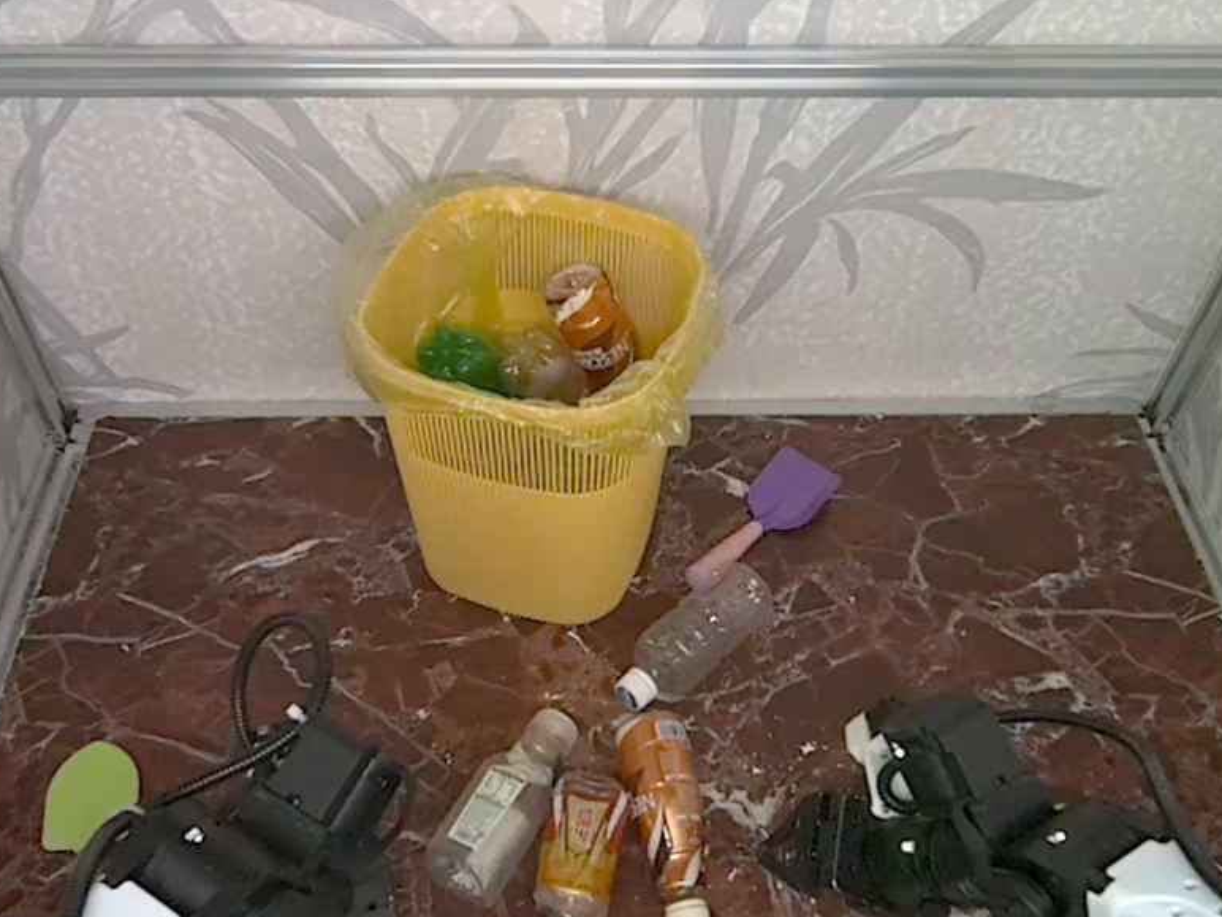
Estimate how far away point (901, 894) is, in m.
0.74
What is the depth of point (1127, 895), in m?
0.58
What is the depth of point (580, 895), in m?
0.86
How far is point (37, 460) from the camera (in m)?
1.27
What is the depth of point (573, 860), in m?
0.86
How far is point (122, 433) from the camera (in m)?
1.23
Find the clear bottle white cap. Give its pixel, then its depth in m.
(703, 637), 0.996 m
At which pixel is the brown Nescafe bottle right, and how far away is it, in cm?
(595, 328), 100.7 cm
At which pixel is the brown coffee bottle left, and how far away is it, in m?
(657, 759), 0.920 m
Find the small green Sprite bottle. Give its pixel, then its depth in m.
(461, 355), 1.002 m
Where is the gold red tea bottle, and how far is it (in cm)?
(581, 832), 88.0 cm
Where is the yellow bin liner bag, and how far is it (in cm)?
(417, 247), 96.0 cm
